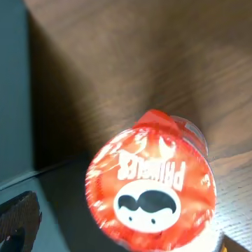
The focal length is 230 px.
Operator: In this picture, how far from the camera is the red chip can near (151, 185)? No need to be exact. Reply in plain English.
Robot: The distance from the camera to the red chip can near (151, 185) is 124 millimetres.
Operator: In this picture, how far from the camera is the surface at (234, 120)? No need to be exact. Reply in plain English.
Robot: The distance from the camera to the surface at (234, 120) is 196 millimetres.
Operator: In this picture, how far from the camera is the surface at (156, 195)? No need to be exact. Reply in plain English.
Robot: The distance from the camera to the surface at (156, 195) is 124 millimetres.
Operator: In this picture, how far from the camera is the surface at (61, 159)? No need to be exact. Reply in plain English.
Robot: The distance from the camera to the surface at (61, 159) is 253 millimetres.
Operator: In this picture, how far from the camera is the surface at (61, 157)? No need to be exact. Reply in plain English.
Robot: The distance from the camera to the surface at (61, 157) is 253 millimetres.
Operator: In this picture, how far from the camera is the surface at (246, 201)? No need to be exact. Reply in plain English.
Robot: The distance from the camera to the surface at (246, 201) is 199 millimetres.
